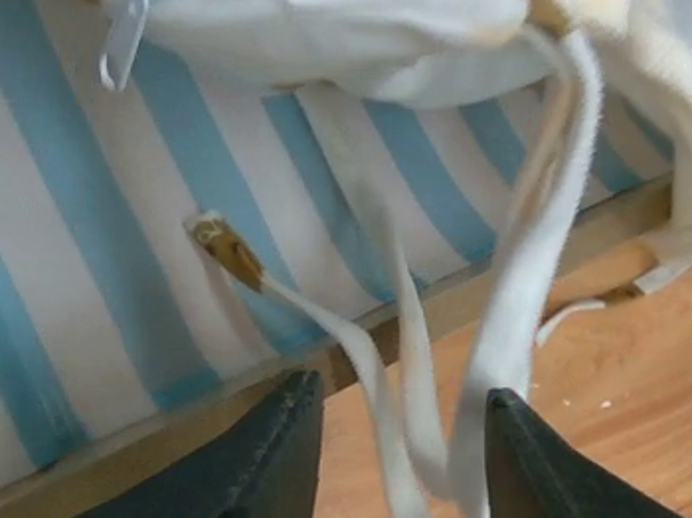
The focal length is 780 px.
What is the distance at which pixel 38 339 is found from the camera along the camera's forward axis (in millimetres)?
210

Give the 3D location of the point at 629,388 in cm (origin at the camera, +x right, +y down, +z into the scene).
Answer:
(15.4, 7.0, 40.6)

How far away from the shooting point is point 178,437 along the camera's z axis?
198 mm

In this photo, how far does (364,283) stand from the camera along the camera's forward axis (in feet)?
0.852

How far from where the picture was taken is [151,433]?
0.199m

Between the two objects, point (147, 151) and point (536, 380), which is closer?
point (147, 151)

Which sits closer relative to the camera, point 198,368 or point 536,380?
point 198,368

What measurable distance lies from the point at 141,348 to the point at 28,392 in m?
0.033

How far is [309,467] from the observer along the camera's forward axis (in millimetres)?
135

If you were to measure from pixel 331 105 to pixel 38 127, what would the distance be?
0.323ft

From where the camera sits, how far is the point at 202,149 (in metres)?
0.254

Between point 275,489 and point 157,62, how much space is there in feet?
0.618

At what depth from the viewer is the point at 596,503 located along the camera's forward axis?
8.4cm

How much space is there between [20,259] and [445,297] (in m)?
0.120

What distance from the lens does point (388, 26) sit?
0.126m

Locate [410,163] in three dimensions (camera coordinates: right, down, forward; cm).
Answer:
(2.4, -3.5, 28.7)

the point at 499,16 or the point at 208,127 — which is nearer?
the point at 499,16
